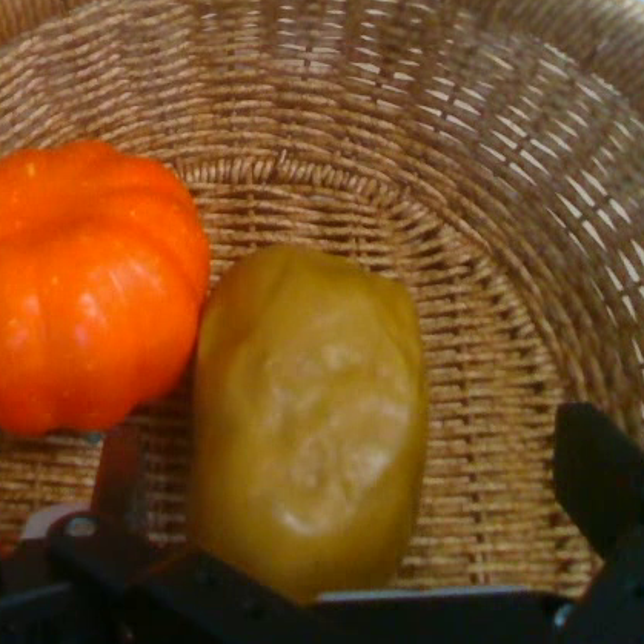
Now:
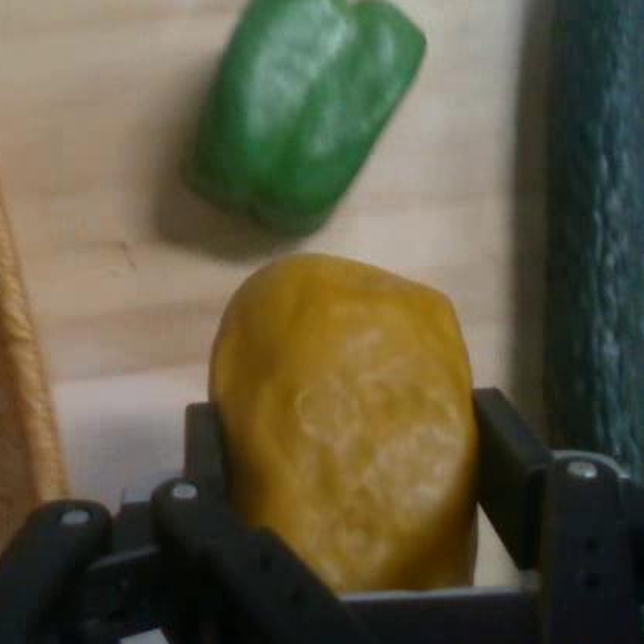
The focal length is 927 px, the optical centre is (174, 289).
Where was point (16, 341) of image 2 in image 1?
out of view
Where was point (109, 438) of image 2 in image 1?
out of view
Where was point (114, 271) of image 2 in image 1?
out of view
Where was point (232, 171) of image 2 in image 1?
out of view
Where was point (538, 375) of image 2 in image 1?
out of view
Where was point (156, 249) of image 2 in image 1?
out of view
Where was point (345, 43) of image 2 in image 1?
out of view
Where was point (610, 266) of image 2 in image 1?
out of view
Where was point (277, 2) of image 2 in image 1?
out of view
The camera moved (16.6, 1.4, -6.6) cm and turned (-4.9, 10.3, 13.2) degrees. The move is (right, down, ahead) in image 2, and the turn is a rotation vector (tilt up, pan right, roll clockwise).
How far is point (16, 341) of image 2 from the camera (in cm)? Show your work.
Same point in image 1: out of view, so can't triangulate
Depth by eye ~ 25.8 cm
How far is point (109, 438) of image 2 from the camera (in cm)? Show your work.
Same point in image 1: out of view, so can't triangulate
Depth by eye ~ 32.1 cm
